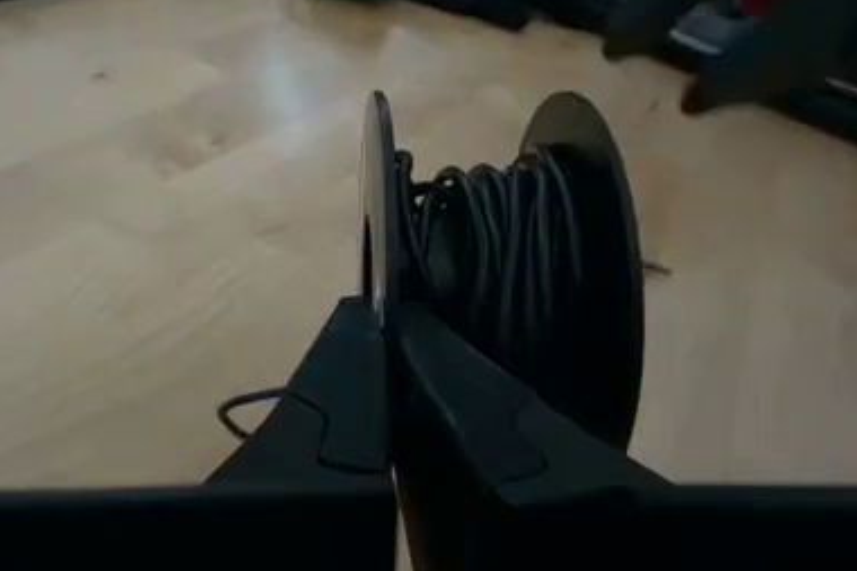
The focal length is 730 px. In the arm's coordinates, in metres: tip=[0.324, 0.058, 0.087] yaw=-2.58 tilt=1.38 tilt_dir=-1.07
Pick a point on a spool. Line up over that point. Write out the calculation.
Spool: pixel (513, 285)
Going straight down, the gripper lands: below the image
Offset right in the image ≈ 0.020 m
Offset up in the image ≈ 0.013 m
Image right, in the arm's axes = (cos(yaw), sin(yaw)) = (cos(-2.58), sin(-2.58)) = (-0.846, -0.533)
Image up, in the arm's axes = (-sin(yaw), cos(yaw)) = (0.533, -0.846)
Move = offset right × image right + offset up × image up = 0.020 × (-0.846, -0.533) + 0.013 × (0.533, -0.846) = (-0.010, -0.022) m
New position = tip + move = (0.324, 0.058) + (-0.010, -0.022) = (0.314, 0.036) m
Distance to move = √((-0.010)² + (-0.022)²) = 0.024 m
Already lined up (within 0.02 m)? 0.024 ≥ 0.02, so no
